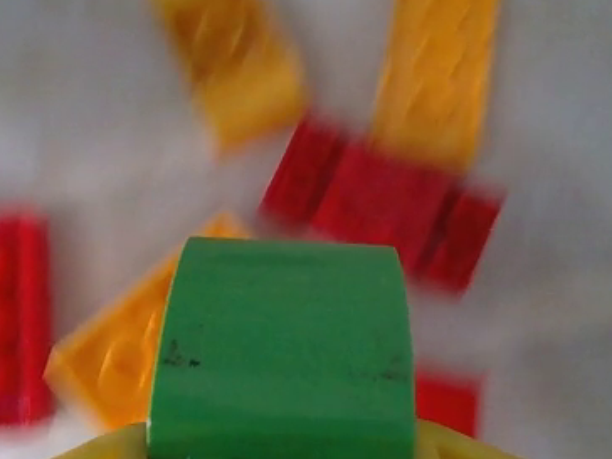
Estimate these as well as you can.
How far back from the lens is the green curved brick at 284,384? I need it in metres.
Around 0.08 m
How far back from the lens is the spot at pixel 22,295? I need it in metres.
Around 0.19 m
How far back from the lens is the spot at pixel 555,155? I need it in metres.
Around 0.22 m
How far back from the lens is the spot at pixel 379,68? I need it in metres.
Around 0.22 m
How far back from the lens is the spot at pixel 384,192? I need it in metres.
Around 0.19 m
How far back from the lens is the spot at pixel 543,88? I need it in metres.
Around 0.22 m
